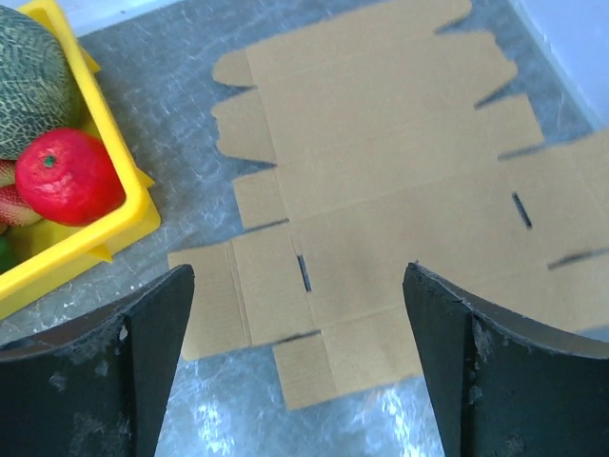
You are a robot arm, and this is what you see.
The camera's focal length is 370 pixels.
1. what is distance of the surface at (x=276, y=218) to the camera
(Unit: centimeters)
31.0 centimeters
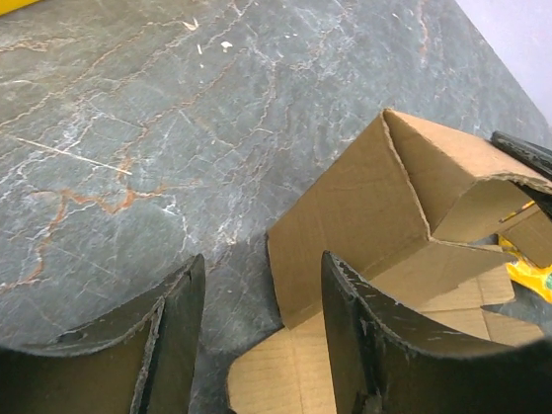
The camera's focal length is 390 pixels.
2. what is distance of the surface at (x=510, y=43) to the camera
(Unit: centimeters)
61.2 centimeters
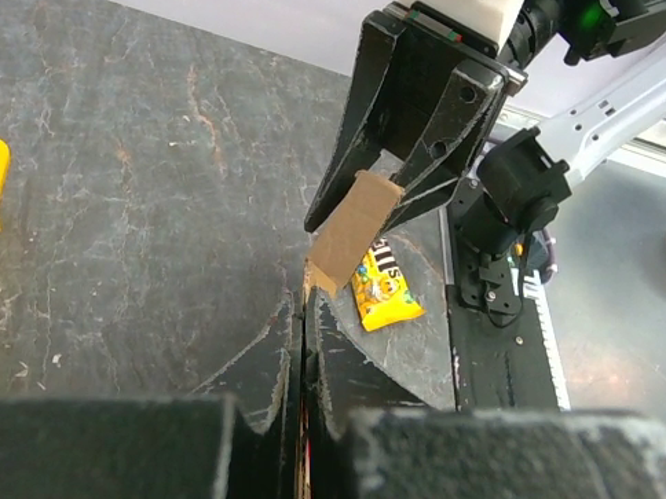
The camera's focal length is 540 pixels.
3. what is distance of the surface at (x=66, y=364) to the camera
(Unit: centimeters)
41.6 centimeters
